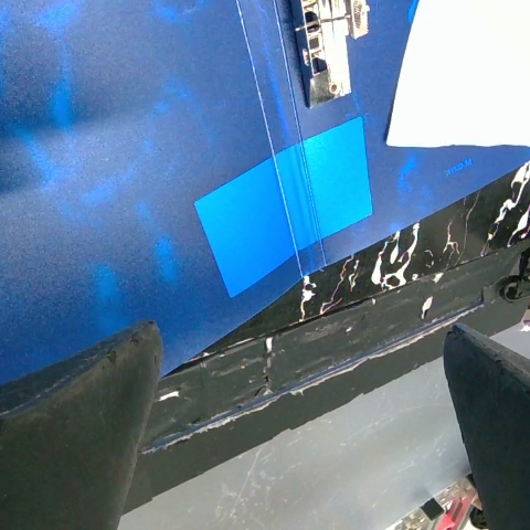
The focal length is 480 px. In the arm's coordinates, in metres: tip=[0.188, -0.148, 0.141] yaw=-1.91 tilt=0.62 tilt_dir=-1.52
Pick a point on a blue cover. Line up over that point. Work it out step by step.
Blue cover: at (61, 122)
Going straight down, the gripper lands at: (163, 175)
Offset right in the picture ≈ -0.037 m
Offset up in the picture ≈ 0.034 m
Picture right, in the arm's axes = (cos(yaw), sin(yaw)) = (cos(-1.91), sin(-1.91)) = (-0.333, -0.943)
Picture up, in the arm's axes = (-sin(yaw), cos(yaw)) = (0.943, -0.333)
Move = offset right · picture right + offset up · picture up = -0.037 · (-0.333, -0.943) + 0.034 · (0.943, -0.333) = (0.044, 0.024) m
Target = tip + move = (0.188, -0.148) + (0.044, 0.024) = (0.232, -0.124) m
Distance to move = √(0.044² + 0.024²) = 0.050 m
Lined up before moving (within 0.02 m)? 0.050 ≥ 0.02, so no
